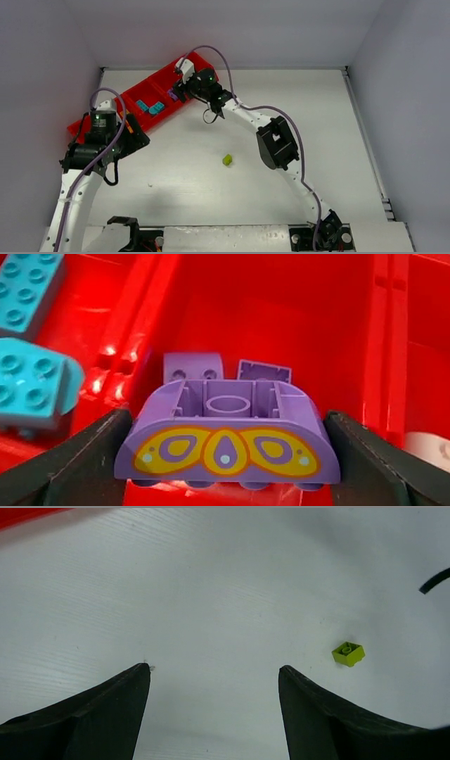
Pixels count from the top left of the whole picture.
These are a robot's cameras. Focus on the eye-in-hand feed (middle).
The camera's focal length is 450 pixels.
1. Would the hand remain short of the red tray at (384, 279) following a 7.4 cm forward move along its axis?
Yes.
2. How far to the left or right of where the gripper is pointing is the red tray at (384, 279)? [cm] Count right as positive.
8.3
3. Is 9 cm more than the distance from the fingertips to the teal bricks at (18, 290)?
No.
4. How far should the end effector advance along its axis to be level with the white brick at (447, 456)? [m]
0.046
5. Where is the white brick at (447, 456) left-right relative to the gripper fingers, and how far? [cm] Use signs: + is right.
12.9
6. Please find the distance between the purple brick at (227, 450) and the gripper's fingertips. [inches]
1.7
